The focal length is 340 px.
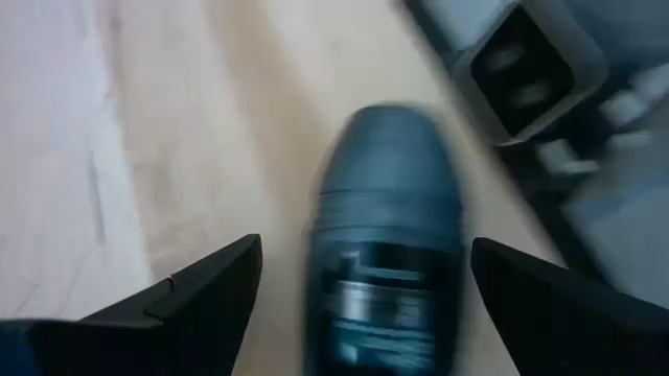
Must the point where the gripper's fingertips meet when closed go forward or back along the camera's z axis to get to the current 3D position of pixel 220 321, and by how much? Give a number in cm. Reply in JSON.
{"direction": "back", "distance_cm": 3.2}

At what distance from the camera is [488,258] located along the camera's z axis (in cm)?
9.7

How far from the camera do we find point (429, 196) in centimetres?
10.1

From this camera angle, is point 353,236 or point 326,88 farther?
point 326,88

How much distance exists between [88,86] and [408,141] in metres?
0.146

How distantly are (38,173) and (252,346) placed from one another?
0.355 feet

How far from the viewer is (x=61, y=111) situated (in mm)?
145

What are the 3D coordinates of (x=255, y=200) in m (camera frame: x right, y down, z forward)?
(-0.035, 0.004, 0.145)

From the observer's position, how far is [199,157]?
0.149m

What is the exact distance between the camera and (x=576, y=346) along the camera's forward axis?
6.7cm

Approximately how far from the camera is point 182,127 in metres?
0.153

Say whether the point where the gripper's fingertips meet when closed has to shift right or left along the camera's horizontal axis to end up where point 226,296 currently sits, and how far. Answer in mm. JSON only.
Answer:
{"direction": "left", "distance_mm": 36}

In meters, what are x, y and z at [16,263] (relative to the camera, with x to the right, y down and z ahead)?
(-0.112, 0.025, 0.117)

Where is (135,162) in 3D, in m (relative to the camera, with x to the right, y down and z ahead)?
(-0.085, -0.012, 0.142)

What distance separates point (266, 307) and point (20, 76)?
148 mm

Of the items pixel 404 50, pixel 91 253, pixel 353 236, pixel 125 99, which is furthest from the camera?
pixel 404 50

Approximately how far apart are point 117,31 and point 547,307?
209 millimetres

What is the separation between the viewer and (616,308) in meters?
0.063

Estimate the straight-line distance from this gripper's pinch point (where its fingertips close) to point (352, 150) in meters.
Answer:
0.033

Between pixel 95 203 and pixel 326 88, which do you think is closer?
pixel 95 203

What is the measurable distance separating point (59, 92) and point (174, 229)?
0.084m

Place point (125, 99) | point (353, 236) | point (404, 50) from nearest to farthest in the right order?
point (353, 236) < point (125, 99) < point (404, 50)

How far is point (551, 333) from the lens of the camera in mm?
74

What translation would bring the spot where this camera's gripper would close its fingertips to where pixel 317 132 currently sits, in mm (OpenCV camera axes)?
(-20, -48, 55)

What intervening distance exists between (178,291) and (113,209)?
86 mm

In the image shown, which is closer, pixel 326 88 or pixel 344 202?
pixel 344 202

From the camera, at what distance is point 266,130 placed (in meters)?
0.161
